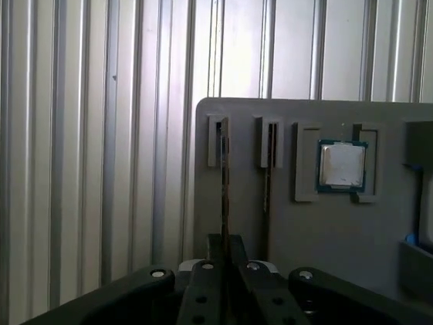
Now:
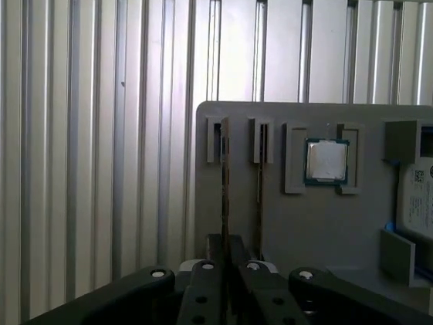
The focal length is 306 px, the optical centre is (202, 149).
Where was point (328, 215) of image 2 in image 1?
[342, 226]
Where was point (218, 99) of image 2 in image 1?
[220, 96]
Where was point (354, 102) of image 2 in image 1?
[372, 99]
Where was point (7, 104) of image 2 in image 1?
out of view
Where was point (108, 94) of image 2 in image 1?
[98, 88]
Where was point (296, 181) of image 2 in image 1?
[308, 188]
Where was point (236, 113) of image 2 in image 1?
[241, 111]
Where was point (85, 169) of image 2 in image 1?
[71, 172]
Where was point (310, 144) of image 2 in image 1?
[324, 147]
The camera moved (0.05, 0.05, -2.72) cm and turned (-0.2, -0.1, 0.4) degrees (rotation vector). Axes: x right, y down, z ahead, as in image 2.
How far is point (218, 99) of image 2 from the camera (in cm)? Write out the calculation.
In image 1: (220, 96)
Lens distortion: small
With the camera's turn undone = (220, 96) rotated by (0.2, 0.1, -0.4) degrees = (220, 95)
Parallax in y = 95 - 99 = -4 px, too small to triangulate
Depth ~ 25.9 cm
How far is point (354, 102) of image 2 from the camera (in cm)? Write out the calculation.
In image 1: (372, 99)
Lens distortion: small
With the camera's turn undone = (372, 99) rotated by (0.2, 0.1, -0.4) degrees = (372, 97)
Parallax in x = 372 - 354 = 18 px
Pixels from centre = 372 - 202 = 170 px
Depth = (focal length * move right - pixels from centre * move ahead) / parallax = (306 * 0.05 - 170 * (-2.72)) / 18 = (15.3 - (-462.4)) / 18 = 477.7 / 18 = 26.5 cm
